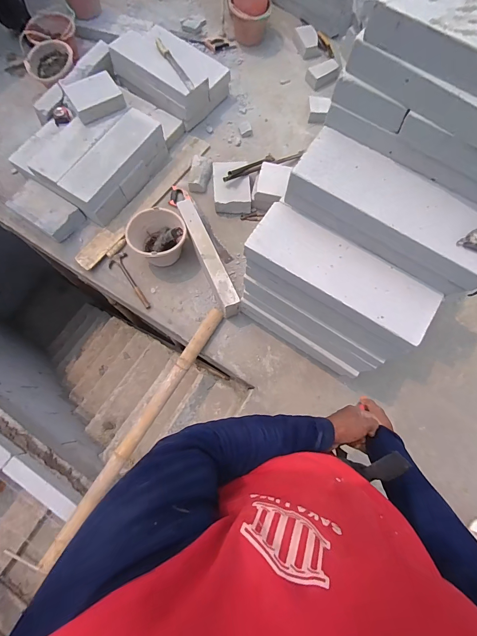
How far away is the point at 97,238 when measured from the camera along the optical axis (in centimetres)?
160.7

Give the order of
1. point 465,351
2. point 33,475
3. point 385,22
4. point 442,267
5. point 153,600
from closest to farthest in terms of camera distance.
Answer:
point 153,600 < point 385,22 < point 442,267 < point 33,475 < point 465,351

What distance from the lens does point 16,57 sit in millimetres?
1864

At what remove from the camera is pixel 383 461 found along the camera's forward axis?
0.481m

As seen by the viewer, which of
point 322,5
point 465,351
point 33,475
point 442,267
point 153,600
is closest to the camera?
point 153,600

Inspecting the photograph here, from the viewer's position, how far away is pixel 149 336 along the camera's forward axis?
7.687 ft

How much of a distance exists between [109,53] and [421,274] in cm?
192.6

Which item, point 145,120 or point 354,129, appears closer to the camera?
point 354,129

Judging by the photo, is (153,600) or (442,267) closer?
(153,600)

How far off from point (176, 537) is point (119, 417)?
2007mm

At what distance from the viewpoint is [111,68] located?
1736mm

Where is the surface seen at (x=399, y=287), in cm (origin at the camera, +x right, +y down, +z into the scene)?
(47.7, -9.0, 93.5)

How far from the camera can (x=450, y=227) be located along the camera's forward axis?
32.69 inches

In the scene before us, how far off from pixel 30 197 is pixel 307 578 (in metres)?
1.880

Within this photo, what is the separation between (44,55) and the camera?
1706 millimetres

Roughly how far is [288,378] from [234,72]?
186.6 centimetres

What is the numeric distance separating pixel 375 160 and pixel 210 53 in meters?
1.675

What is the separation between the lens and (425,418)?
144.2cm

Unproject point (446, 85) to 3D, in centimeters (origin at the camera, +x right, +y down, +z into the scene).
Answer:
(44.9, -50.1, 67.9)

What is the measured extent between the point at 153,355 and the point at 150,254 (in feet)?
2.907

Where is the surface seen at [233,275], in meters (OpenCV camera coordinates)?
(-0.024, -0.221, 1.638)

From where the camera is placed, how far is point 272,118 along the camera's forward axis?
1829 millimetres
